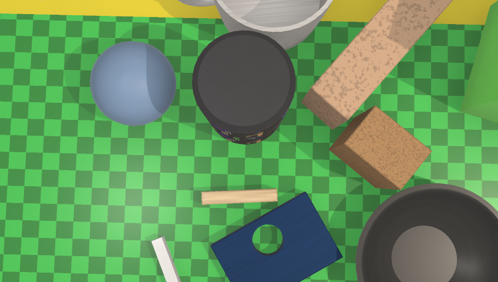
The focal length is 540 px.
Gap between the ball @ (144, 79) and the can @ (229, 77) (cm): 2
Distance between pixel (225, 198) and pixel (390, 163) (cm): 14
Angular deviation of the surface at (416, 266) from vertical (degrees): 90
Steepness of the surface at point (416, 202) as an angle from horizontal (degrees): 38
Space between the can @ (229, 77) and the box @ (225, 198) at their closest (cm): 4
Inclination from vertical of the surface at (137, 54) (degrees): 54
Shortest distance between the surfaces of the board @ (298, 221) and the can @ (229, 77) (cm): 5
